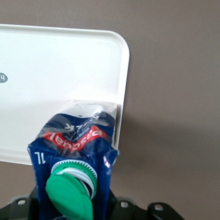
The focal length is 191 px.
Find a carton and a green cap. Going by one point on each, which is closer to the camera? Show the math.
Carton: at (76, 142), depth: about 13.0 cm
Green cap: at (71, 194), depth: about 10.4 cm
Depths: 10.4 < 13.0
Answer: green cap
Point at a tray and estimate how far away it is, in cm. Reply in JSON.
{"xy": [27, 113], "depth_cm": 32.3}
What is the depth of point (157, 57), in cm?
28.1
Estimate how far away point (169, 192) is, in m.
0.32
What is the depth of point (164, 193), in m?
0.32
